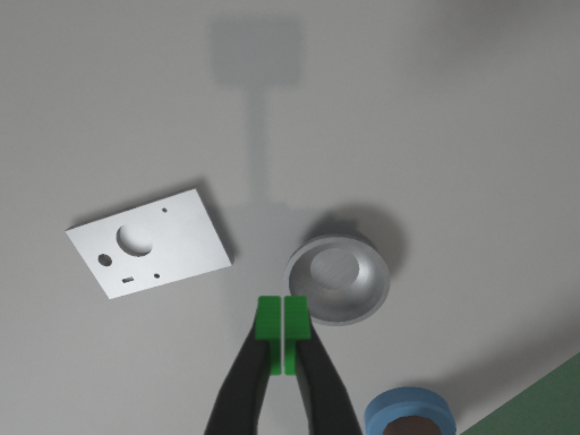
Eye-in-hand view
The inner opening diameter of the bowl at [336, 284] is 7.7 cm.
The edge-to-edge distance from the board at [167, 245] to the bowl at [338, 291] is 4.6 cm.
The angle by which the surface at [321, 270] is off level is 0°.
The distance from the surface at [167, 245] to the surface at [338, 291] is 15.4 cm.
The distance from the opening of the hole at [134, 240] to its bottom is 0.7 cm.
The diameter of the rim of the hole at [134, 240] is 3.2 cm.
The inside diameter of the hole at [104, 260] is 1.3 cm.
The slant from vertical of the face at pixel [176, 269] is 90°.
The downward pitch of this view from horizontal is 65°.
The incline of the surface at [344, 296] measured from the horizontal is 30°.
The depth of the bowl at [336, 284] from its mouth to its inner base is 2.2 cm.
